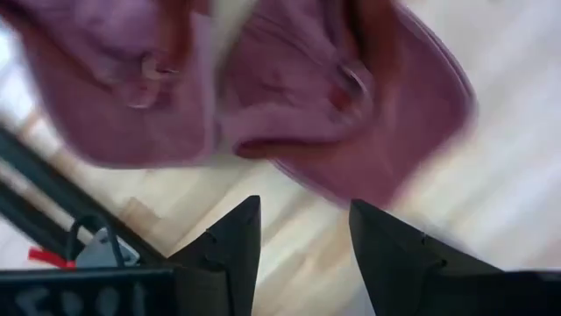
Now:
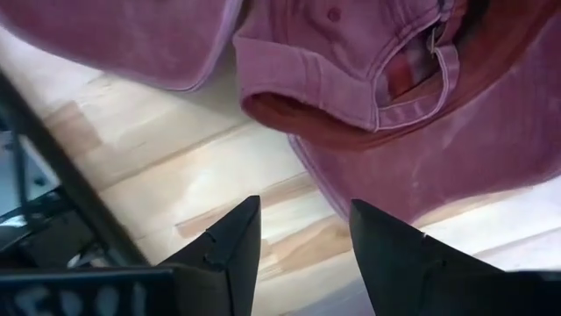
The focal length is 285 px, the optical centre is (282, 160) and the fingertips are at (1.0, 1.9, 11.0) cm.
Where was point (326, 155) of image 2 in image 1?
[306, 166]
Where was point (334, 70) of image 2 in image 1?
[291, 110]
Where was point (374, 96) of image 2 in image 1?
[327, 116]
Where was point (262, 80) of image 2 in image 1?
[243, 134]
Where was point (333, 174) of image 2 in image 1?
[316, 177]
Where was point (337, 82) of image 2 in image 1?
[296, 117]
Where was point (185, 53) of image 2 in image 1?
[192, 138]
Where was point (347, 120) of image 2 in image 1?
[312, 140]
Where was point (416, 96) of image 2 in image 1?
[356, 105]
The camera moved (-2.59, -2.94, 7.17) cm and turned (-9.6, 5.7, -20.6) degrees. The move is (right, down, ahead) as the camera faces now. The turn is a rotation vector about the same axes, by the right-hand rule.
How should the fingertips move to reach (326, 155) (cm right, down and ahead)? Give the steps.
Same point in image 1: (306, 166)
Lens distortion: small
Without the rotation = (306, 166) rotated by (9.6, -5.7, 20.6) degrees = (283, 122)
Parallax in x = 283 − 326 = -43 px
Pixels from centre = 283 − 282 = 1 px
Depth = (focal length × move right − pixels from centre × move ahead) ÷ parallax = (285 × (-2.59) − 1 × 7.17) ÷ (-43) = (-738.15 − 7.17) ÷ (-43) = -745.32 ÷ (-43) = 17.3 cm
Right of the camera = (x − centre x) × depth ÷ focal length = (326 − 282) × 17.3 ÷ 285 = 2.7 cm
Down from the camera = (y − centre y) × depth ÷ focal length = (155 − 160) × 17.3 ÷ 285 = -0.3 cm
Offset = (right, down, depth) − fingertips = (2.7, -0.3, 17.3) − (1.0, 1.9, 11.0) = (1.7, -2.2, 6.3) cm
Would the fingertips close on that exact spot? no
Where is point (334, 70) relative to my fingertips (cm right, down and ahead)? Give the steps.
Same point in image 1: (291, 110)
Lens distortion: small
Without the rotation = (291, 110) rotated by (9.6, -5.7, 20.6) degrees = (289, 62)
Parallax in x = 289 − 334 = -45 px
Pixels from centre = 289 − 282 = 7 px
Depth = (focal length × move right − pixels from centre × move ahead) ÷ parallax = (285 × (-2.59) − 7 × 7.17) ÷ (-45) = (-738.15 − 50.19) ÷ (-45) = -788.34 ÷ (-45) = 17.5 cm
Right of the camera = (x − centre x) × depth ÷ focal length = (334 − 282) × 17.5 ÷ 285 = 3.2 cm
Down from the camera = (y − centre y) × depth ÷ focal length = (70 − 160) × 17.5 ÷ 285 = -5.5 cm
Offset = (right, down, depth) − fingertips = (3.2, -5.5, 17.5) − (1.0, 1.9, 11.0) = (2.2, -7.4, 6.5) cm
Would the fingertips close on that exact spot? no
